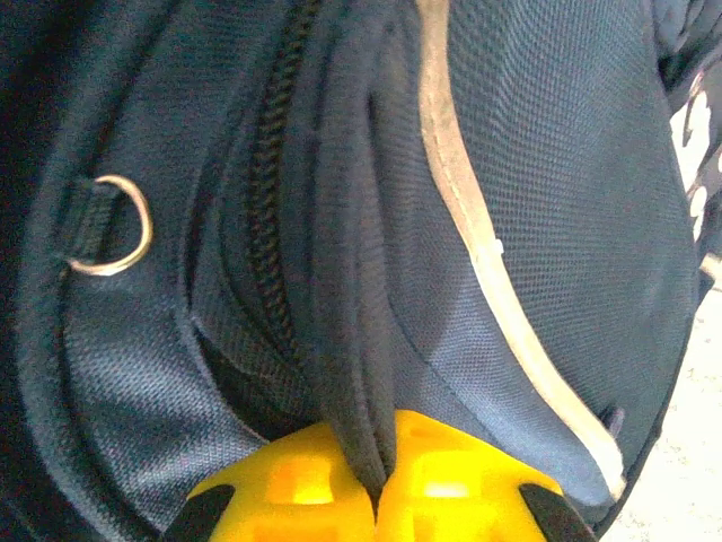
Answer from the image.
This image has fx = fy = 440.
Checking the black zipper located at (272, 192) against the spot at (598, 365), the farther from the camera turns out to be the spot at (598, 365).
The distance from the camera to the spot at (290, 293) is 7.4 centimetres.
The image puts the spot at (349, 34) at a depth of 6.8 centimetres.
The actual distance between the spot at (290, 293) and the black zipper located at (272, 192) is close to 1.7 centimetres.
